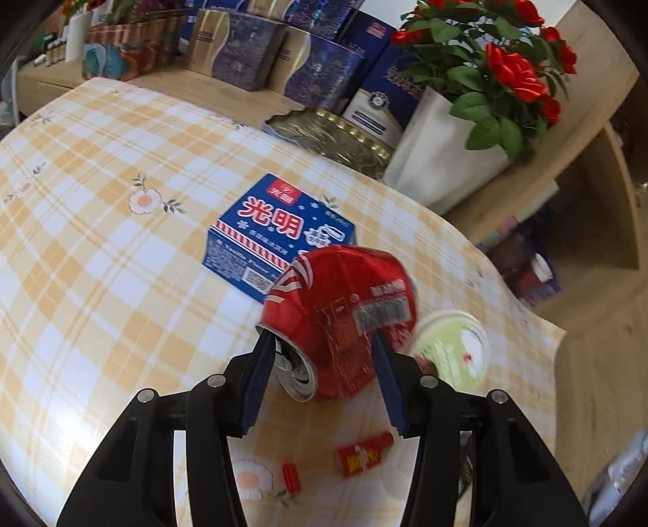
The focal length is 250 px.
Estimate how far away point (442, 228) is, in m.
0.347
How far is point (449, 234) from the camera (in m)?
0.349
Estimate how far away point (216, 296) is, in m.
0.159
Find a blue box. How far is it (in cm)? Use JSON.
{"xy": [275, 222], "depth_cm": 16.4}
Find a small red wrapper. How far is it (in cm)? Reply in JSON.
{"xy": [361, 456], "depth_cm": 13.2}
